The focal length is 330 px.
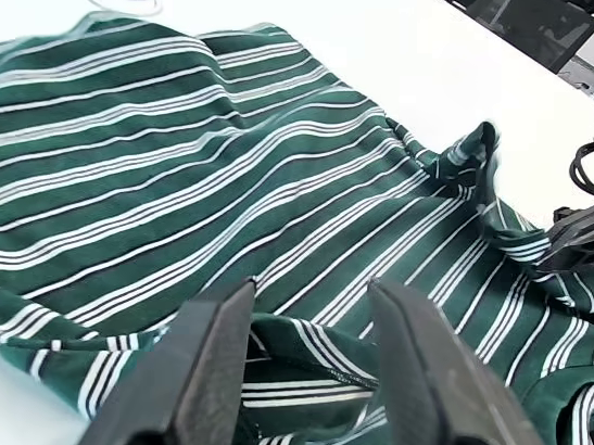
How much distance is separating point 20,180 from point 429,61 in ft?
1.549

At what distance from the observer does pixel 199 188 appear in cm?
18.8

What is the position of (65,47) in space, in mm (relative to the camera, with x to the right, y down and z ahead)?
(-147, -111, 222)

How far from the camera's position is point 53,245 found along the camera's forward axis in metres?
0.142

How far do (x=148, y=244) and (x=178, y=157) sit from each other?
0.065m

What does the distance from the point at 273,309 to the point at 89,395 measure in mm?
77

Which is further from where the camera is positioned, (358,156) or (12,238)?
(358,156)

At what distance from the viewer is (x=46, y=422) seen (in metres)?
0.103

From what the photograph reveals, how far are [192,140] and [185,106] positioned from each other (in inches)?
1.32

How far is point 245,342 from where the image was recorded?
8.5cm

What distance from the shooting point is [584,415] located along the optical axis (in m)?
0.155

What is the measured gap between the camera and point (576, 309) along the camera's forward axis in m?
0.208

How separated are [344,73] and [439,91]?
129 millimetres

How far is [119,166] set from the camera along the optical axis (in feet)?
0.598

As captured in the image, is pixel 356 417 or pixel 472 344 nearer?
pixel 356 417

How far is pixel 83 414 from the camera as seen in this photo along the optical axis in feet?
0.343

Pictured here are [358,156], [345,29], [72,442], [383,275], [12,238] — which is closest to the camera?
[72,442]

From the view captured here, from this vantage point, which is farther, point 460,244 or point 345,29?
point 345,29

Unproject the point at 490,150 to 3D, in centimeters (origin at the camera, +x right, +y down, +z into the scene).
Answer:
(13.3, -4.9, 23.2)

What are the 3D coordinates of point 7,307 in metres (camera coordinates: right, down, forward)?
(-0.105, 0.031, 0.118)

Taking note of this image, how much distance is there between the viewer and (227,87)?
0.265 m

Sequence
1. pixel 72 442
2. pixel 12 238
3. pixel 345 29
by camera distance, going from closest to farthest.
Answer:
pixel 72 442
pixel 12 238
pixel 345 29

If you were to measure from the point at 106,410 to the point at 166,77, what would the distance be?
235 millimetres
